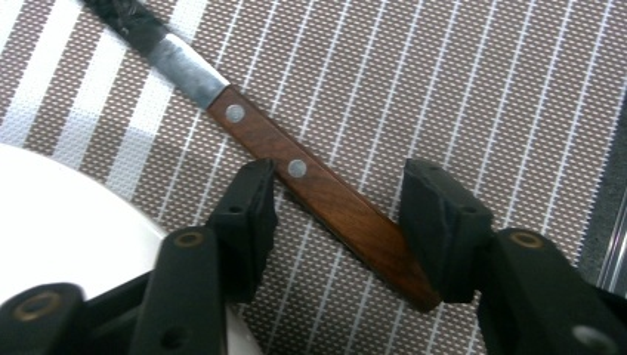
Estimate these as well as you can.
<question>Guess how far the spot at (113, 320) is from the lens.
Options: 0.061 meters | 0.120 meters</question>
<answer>0.061 meters</answer>
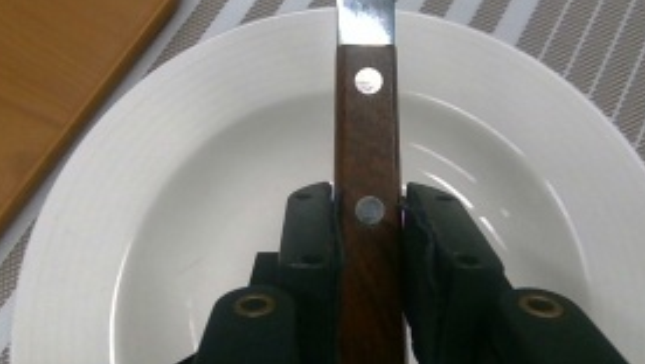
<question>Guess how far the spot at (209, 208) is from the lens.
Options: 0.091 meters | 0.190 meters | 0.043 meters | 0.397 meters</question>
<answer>0.190 meters</answer>
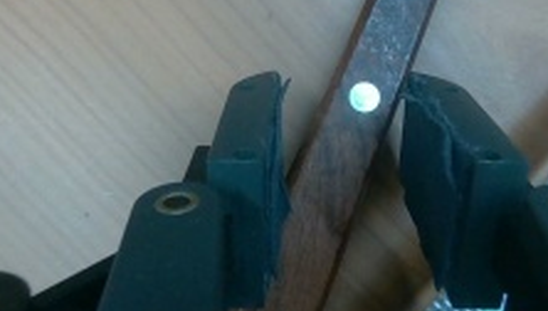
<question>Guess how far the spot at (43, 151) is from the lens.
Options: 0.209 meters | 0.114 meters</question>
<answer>0.114 meters</answer>
